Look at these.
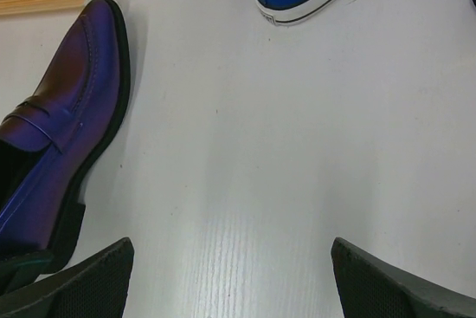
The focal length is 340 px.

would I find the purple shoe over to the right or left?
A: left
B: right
A: left
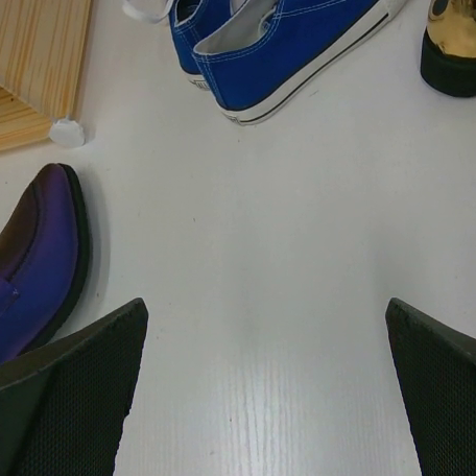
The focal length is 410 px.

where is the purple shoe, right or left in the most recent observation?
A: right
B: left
B: left
